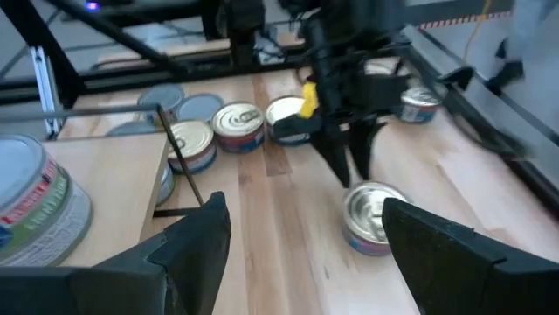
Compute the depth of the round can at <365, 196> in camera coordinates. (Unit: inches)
The round can at <365, 196> sits about 13.7 inches away.
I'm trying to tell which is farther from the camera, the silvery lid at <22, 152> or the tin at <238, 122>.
I'd go with the tin.
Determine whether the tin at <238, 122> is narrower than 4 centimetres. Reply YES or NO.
NO.
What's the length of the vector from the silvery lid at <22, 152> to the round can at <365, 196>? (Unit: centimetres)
About 32.1 centimetres.
